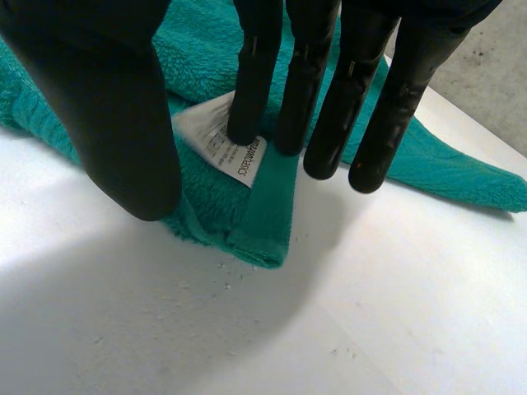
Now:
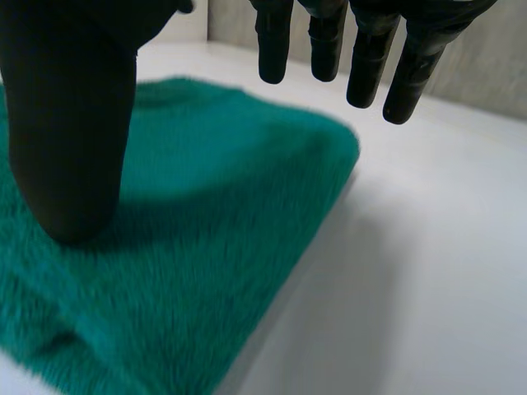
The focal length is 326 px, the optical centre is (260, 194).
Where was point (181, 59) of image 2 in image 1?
out of view
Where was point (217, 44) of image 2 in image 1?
out of view
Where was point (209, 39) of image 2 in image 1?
out of view
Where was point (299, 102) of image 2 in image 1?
out of view
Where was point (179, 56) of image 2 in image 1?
out of view
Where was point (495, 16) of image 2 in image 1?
out of view
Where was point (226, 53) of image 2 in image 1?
out of view
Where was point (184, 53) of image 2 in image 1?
out of view
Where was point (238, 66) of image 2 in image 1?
out of view
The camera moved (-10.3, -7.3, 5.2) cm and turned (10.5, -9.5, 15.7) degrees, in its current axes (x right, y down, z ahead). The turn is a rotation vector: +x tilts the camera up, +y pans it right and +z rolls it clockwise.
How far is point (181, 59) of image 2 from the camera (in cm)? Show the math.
In image 1: out of view, so can't triangulate
Depth ≈ 62.4 cm
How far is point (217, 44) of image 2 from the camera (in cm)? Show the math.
In image 1: out of view, so can't triangulate
Depth ≈ 81.0 cm
